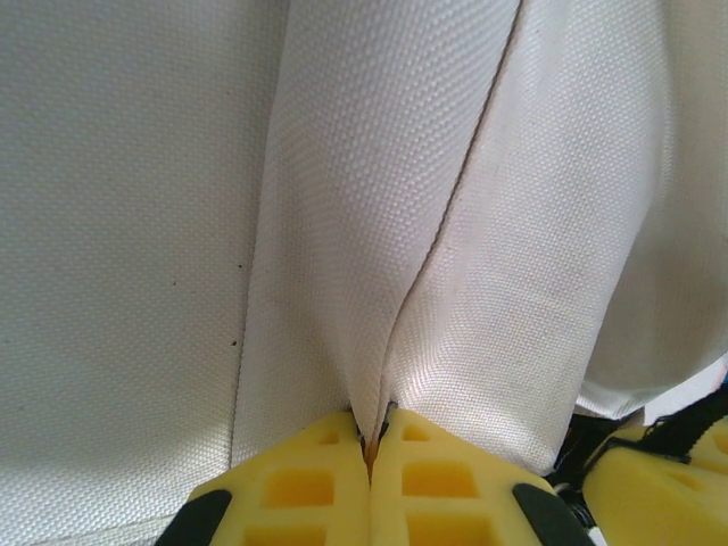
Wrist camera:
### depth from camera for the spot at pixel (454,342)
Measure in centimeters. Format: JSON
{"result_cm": 10.2}

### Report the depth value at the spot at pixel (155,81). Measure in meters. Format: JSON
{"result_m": 0.071}

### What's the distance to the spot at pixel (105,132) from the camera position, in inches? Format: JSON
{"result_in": 2.8}

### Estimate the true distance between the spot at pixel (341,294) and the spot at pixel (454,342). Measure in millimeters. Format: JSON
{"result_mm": 36}

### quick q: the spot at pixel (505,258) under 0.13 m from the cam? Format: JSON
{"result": true}

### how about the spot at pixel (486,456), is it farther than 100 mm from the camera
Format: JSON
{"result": false}

